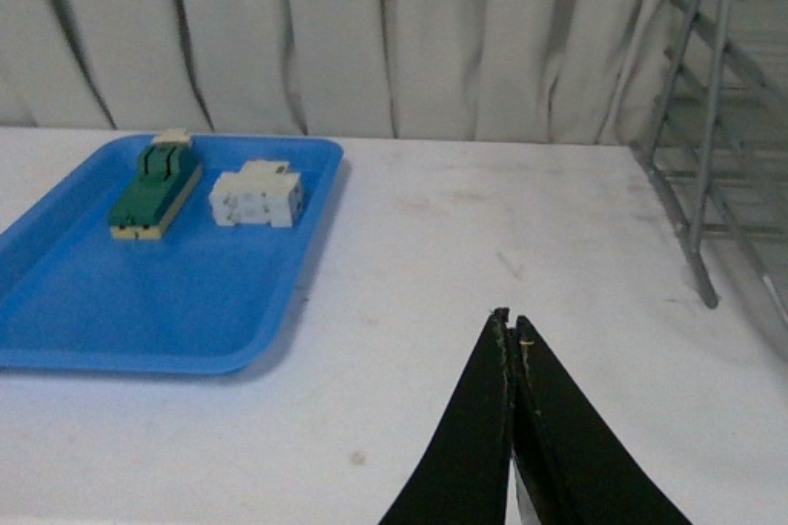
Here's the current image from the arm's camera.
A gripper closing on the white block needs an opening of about 84 mm.
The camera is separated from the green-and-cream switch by 572 mm.
